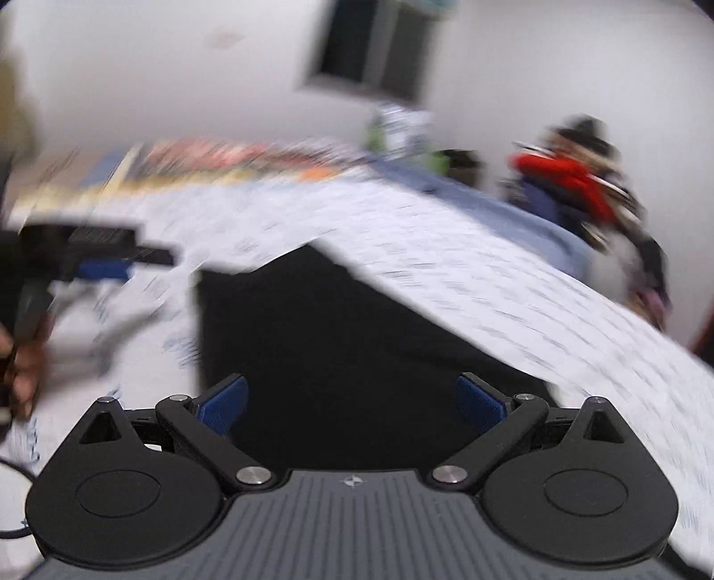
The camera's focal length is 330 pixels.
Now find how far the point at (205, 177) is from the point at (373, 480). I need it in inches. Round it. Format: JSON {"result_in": 32}
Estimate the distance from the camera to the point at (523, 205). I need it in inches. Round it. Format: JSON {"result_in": 67}
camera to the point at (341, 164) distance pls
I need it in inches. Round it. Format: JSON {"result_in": 42}
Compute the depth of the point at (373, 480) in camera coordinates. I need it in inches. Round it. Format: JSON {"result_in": 2}
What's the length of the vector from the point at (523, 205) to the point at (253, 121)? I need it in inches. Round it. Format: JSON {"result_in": 70}
